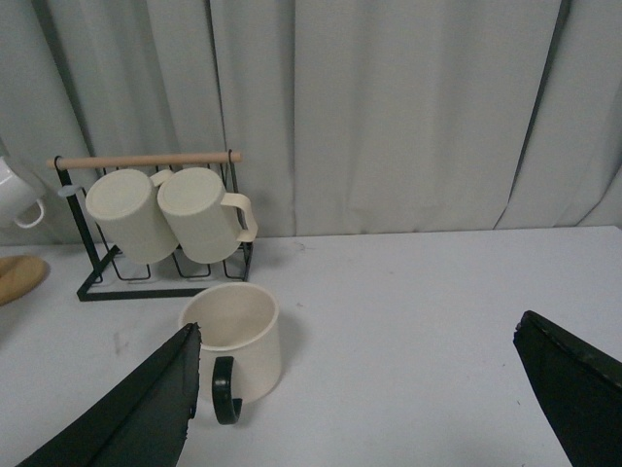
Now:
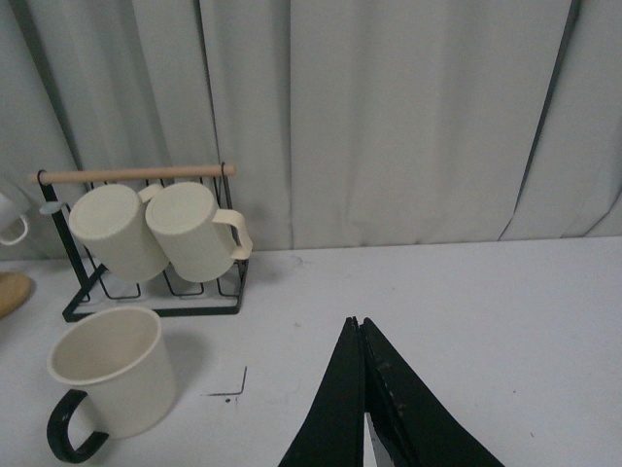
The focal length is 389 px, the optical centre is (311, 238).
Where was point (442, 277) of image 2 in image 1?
[439, 263]
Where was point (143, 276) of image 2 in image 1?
[153, 257]
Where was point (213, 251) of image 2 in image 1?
[220, 233]
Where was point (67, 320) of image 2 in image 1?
[81, 299]
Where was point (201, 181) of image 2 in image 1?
[209, 167]
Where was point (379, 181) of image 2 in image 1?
[379, 170]
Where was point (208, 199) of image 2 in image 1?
[216, 183]
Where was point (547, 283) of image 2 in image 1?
[539, 269]
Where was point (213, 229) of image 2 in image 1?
[221, 211]
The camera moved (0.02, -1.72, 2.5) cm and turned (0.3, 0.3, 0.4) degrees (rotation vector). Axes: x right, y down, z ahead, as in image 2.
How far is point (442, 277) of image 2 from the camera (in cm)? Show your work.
Match in image 1: (439, 263)
Lens distortion: small
Corrected for the turn = (439, 263) rotated by (-0.3, -0.3, -0.4) degrees = (437, 264)
Parallax in y = 264 - 277 = -13 px
Pixels from centre = 264 - 238 = 26 px
Depth = (focal length · move down - pixels from centre · move ahead) / parallax = (389 · (-1.72) - 26 · 2.5) / (-13) = (-669.08 - 65) / (-13) = -734.08 / (-13) = 56.5 cm
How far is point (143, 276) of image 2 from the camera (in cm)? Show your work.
Match in image 1: (153, 257)
Lens distortion: small
Corrected for the turn = (153, 257) rotated by (-0.3, -0.3, -0.4) degrees = (151, 260)
Parallax in y = 260 - 276 = -16 px
Pixels from centre = 260 - 238 = 22 px
Depth = (focal length · move down - pixels from centre · move ahead) / parallax = (389 · (-1.72) - 22 · 2.5) / (-16) = (-669.08 - 55) / (-16) = -724.08 / (-16) = 45.3 cm
